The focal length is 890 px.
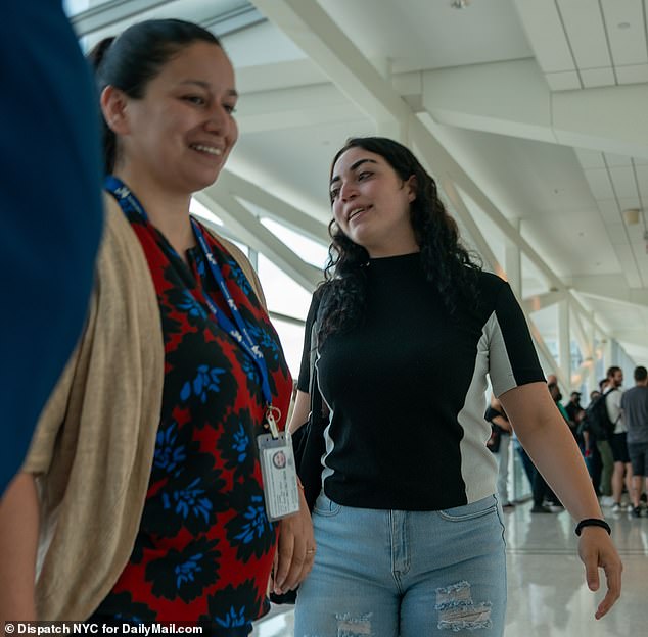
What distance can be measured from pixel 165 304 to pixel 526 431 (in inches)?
51.4

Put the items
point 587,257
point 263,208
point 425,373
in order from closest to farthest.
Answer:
point 425,373
point 263,208
point 587,257

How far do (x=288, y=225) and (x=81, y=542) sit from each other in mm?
13121

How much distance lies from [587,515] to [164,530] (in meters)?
1.31

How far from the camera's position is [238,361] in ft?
4.26

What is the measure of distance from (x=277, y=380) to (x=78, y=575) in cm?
48

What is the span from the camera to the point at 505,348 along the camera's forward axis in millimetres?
2232

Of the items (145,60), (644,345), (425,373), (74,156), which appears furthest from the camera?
(644,345)

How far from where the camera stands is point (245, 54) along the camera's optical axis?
9.34 m

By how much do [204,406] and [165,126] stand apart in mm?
454

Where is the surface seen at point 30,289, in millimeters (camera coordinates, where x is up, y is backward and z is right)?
(14, -416, -138)

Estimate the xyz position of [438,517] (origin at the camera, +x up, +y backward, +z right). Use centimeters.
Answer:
(-46, -204, 26)

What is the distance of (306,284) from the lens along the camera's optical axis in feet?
41.6

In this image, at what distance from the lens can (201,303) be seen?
1313mm

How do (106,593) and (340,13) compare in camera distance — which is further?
(340,13)

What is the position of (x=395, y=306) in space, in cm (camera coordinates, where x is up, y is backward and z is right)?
(3, -229, 18)

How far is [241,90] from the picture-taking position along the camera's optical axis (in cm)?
978

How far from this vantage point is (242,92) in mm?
10023

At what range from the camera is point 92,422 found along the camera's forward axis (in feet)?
3.54

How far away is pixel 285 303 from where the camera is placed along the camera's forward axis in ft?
49.9

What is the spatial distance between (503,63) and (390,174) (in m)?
7.62

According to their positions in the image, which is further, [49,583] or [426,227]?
[426,227]

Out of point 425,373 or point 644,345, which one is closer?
point 425,373
